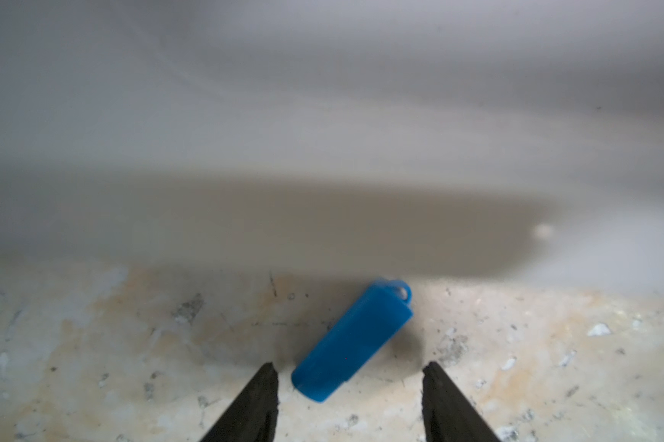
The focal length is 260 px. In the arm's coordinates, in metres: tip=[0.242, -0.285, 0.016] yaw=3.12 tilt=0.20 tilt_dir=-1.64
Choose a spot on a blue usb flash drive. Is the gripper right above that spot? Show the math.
Blue usb flash drive: at (380, 311)
Where the gripper would land: (360, 373)
Error right in the picture ~ 0.006 m
Error up in the picture ~ 0.024 m
Picture right, in the arm's axes = (cos(yaw), sin(yaw)) = (cos(3.12), sin(3.12)) = (-1.000, 0.022)
Picture up, in the arm's axes = (-sin(yaw), cos(yaw)) = (-0.022, -1.000)
Move = error right * picture right + error up * picture up = 0.006 * (-1.000, 0.022) + 0.024 * (-0.022, -1.000) = (-0.007, -0.024) m
Target = tip + move = (0.242, -0.285) + (-0.007, -0.024) = (0.235, -0.309) m
Distance to move = sqrt((-0.007)**2 + (-0.024)**2) = 0.025 m
Lined up (within 0.02 m)? 0.025 >= 0.02, so no
